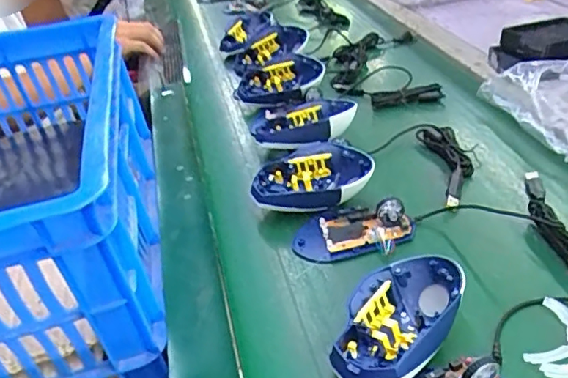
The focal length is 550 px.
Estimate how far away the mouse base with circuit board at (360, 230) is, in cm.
51.0
